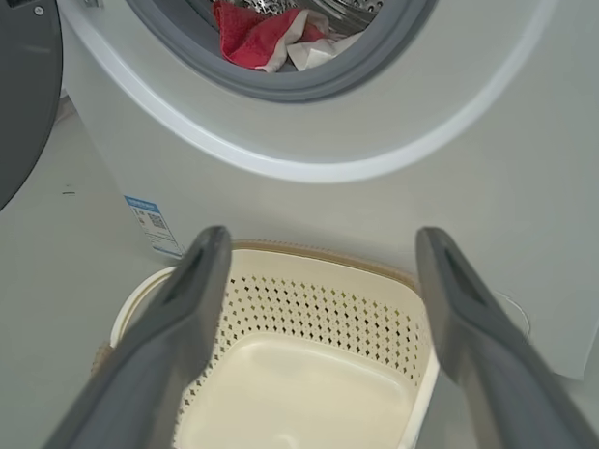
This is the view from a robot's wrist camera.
- point 585,132 distance to camera: 11.6 inches.
- point 47,48 distance from lens: 16.8 inches.
- point 297,141 depth value: 16.9 inches.
- farther item, point 397,178 vs point 368,372: Point 368,372.
